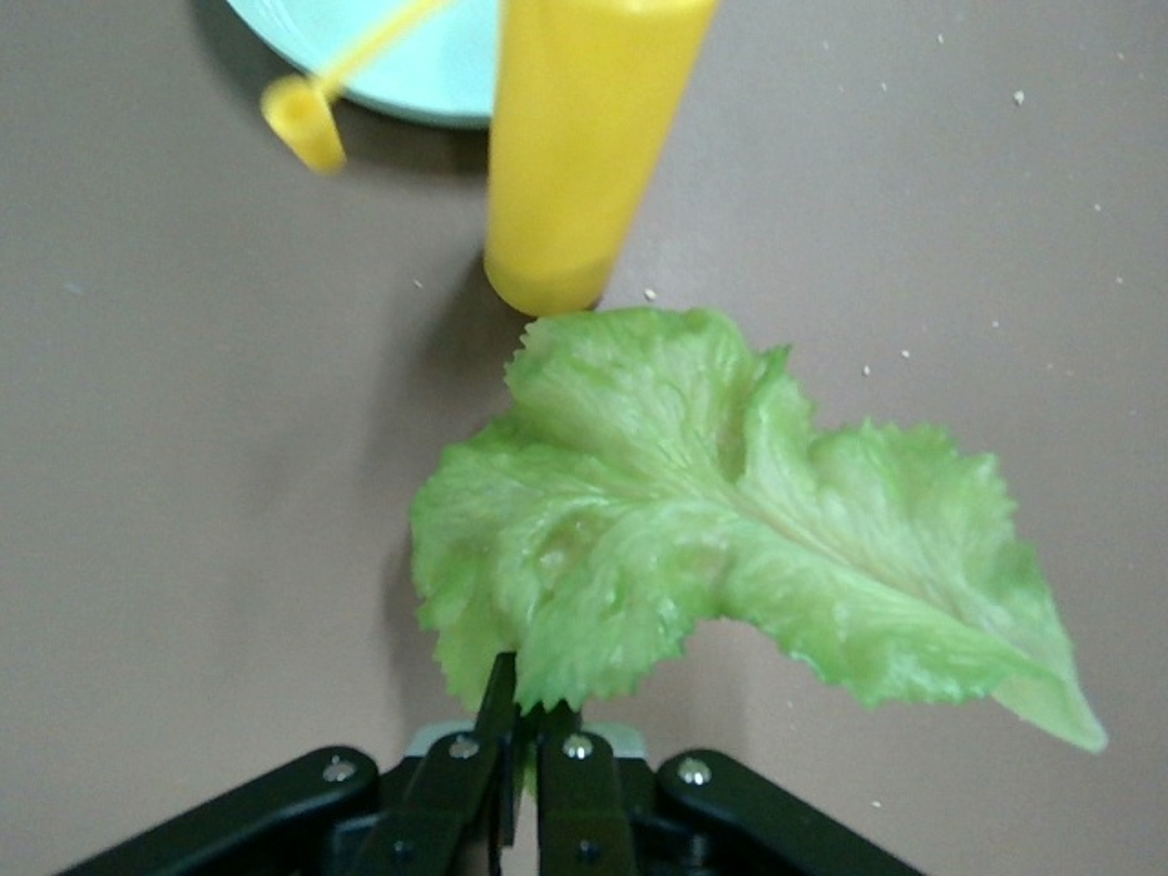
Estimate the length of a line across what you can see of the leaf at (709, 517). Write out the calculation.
Actual size ≈ 14.0 cm
Edge pixels: (415, 499), (1020, 538)
Size in the image = √((1020 − 415)² + (538 − 499)²) = 606 px
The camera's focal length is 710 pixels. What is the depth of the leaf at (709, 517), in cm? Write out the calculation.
Depth = focal length × actual size ÷ size in the image = 710 × 14.0 ÷ 606 = 16.4 cm
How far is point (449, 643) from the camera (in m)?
0.166
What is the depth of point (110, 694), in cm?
20.5
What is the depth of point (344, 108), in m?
0.272
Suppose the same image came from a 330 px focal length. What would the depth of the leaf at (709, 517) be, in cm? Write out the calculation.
Depth = focal length × actual size ÷ size in the image = 330 × 14.0 ÷ 606 = 7.6 cm
